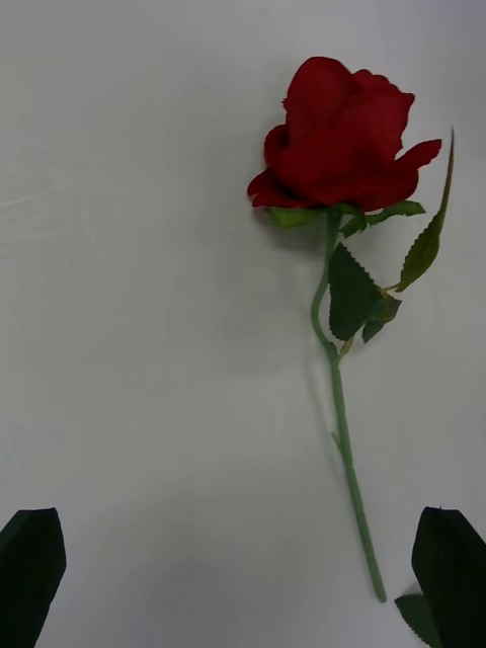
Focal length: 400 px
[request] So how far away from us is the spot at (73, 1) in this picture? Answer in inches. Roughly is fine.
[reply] 8
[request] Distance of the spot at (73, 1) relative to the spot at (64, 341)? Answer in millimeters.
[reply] 168
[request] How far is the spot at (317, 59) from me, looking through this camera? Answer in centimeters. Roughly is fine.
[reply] 18
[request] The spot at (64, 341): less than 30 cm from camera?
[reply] Yes
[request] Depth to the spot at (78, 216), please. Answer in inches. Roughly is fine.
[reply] 8
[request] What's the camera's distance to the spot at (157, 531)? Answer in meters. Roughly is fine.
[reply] 0.20
